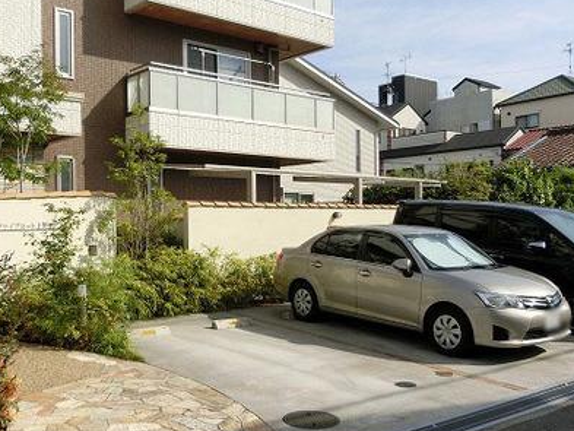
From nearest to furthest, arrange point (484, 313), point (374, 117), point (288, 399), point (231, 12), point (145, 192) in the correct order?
point (288, 399)
point (484, 313)
point (145, 192)
point (231, 12)
point (374, 117)

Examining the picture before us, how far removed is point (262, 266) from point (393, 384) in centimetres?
524

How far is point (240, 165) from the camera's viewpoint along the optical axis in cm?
1697

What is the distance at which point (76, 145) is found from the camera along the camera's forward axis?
46.0 ft

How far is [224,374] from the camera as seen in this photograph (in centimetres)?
728

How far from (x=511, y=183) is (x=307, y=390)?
35.0 feet

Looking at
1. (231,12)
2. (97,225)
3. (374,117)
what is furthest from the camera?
(374,117)

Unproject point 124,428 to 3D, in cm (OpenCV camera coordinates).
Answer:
(-134, 176, 544)

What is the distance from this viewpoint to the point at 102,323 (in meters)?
7.94

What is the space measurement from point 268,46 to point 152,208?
25.4 ft

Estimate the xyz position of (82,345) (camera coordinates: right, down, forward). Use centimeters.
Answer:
(-245, 156, 792)

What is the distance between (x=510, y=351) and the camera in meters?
8.73

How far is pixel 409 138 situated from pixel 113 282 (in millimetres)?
32958

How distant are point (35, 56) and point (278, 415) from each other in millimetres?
8743

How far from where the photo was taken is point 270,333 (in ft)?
31.2

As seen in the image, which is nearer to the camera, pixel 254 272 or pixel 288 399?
pixel 288 399

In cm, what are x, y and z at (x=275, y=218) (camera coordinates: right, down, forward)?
(-23, 6, 1298)

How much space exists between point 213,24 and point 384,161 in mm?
22457

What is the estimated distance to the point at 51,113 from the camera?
36.5ft

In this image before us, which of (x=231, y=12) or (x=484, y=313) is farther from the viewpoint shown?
(x=231, y=12)

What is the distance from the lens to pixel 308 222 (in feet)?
44.4

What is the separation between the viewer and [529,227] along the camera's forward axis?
10773 mm
